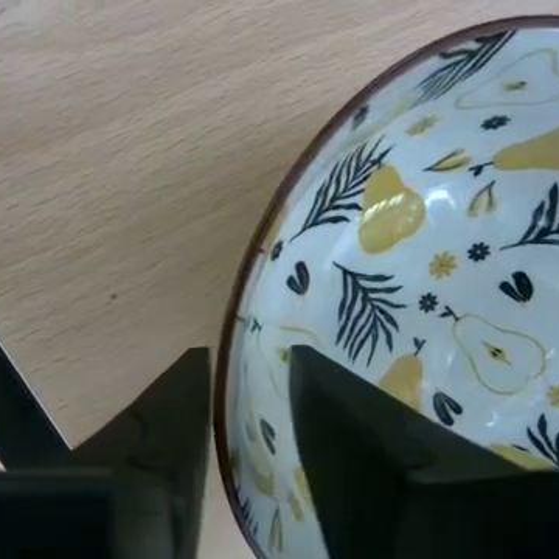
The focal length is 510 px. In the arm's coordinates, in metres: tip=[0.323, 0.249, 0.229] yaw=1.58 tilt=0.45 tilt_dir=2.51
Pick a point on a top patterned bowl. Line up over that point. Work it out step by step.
Top patterned bowl: at (475, 253)
Spot straight below the gripper: (254, 372)
Offset right in the image ≈ 0.062 m
Offset up in the image ≈ 0.027 m
Image right, in the arm's axes = (cos(yaw), sin(yaw)) = (cos(1.58), sin(1.58)) = (-0.009, 1.000)
Image up, in the arm's axes = (-sin(yaw), cos(yaw)) = (-1.000, -0.009)
Move = offset right * image right + offset up * image up = 0.062 * (-0.009, 1.000) + 0.027 * (-1.000, -0.009) = (-0.028, 0.062) m
Goal = tip + move = (0.323, 0.249) + (-0.028, 0.062) = (0.295, 0.311) m
Distance to move = sqrt((-0.028)^2 + 0.062^2) = 0.068 m
Lined up already (within 0.02 m)? 0.068 >= 0.02, so no
